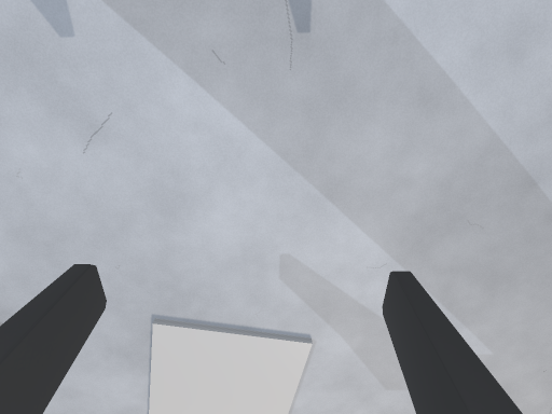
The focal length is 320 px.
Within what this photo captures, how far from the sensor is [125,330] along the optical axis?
0.22 m

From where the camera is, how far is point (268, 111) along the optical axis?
0.516ft

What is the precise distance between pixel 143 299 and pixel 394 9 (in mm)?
209

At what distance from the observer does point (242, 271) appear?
0.20 metres

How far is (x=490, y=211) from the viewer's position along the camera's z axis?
0.18 meters

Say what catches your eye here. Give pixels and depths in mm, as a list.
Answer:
- tile [223, 369]: 230 mm

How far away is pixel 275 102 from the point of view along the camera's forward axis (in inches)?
6.12

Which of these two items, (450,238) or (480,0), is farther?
(450,238)

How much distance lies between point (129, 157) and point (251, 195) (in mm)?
66

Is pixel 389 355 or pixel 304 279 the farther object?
pixel 389 355

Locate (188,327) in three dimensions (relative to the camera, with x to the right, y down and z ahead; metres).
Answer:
(-0.058, 0.079, 0.213)

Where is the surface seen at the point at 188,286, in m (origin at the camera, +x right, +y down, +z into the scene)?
(-0.055, 0.050, 0.203)

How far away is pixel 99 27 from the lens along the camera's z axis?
140 mm

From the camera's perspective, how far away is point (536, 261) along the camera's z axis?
200mm

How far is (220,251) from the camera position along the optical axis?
0.19 m

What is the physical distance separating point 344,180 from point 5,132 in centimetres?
17.2

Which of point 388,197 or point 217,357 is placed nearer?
point 388,197

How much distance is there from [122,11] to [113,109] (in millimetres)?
42
